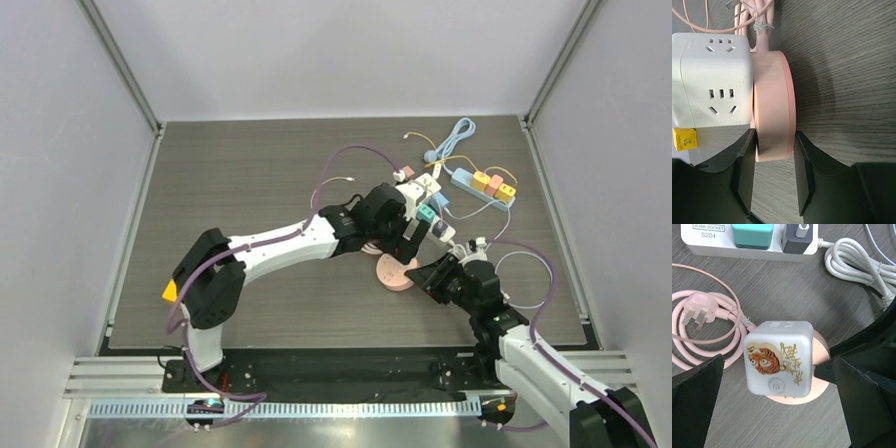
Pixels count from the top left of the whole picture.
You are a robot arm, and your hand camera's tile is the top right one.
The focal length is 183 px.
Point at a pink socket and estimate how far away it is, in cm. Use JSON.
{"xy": [774, 93], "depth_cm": 12.5}
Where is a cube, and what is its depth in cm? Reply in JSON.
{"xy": [706, 81], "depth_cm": 11.4}
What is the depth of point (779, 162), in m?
0.225
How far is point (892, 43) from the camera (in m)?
0.110
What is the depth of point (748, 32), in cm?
24.2
